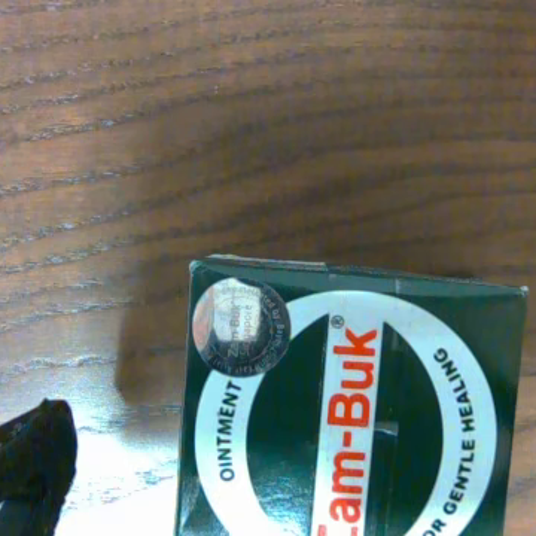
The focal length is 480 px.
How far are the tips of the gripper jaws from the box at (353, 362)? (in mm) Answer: Approx. 21 mm
